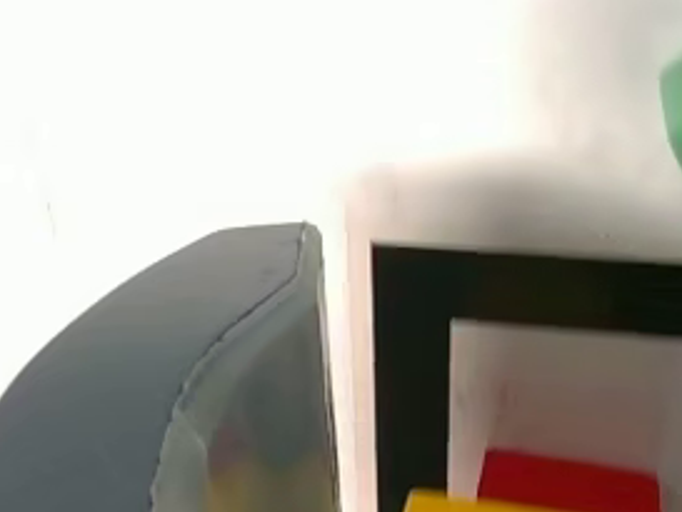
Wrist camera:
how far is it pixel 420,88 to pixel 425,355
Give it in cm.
6.3 cm
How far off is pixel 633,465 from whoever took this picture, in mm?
226 mm
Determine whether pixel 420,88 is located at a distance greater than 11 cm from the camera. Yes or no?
Yes
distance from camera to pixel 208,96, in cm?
21.2 cm
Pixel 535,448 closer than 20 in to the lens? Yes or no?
Yes
